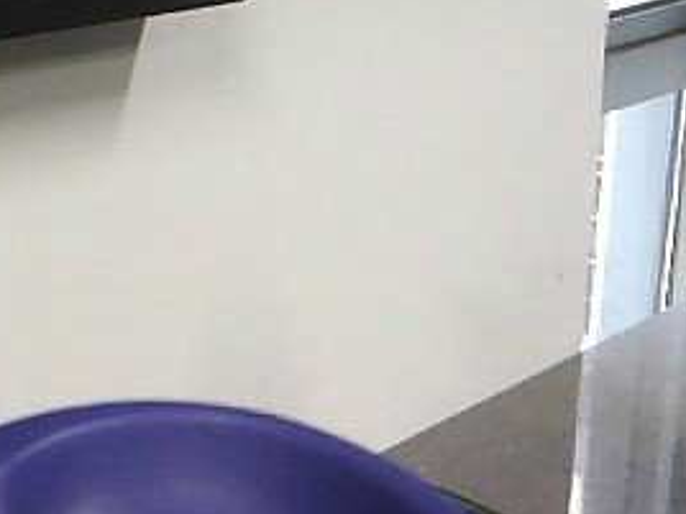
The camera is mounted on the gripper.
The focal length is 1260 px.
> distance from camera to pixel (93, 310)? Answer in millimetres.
583 mm
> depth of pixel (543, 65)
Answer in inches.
31.5 in
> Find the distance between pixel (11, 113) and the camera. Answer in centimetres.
52.6 cm
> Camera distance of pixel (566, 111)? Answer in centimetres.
83.2 cm
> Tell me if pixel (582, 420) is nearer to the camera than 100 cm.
yes
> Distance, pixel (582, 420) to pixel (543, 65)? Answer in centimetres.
22.5 cm
